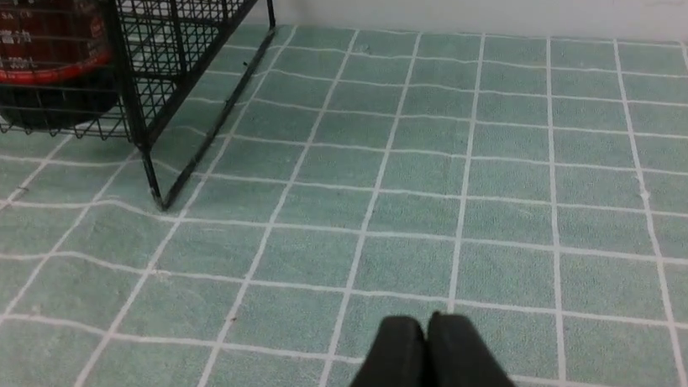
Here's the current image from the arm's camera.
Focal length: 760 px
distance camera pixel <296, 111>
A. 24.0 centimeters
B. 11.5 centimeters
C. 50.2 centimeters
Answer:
C.
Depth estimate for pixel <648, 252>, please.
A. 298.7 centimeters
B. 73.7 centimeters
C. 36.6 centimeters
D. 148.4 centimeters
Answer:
C.
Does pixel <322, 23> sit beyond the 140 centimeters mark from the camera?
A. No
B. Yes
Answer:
A.
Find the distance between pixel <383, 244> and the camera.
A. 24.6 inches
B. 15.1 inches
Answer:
B.
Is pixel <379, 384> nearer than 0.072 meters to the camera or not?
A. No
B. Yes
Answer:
A.
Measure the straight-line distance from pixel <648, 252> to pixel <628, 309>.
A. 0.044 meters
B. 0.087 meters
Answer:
A.
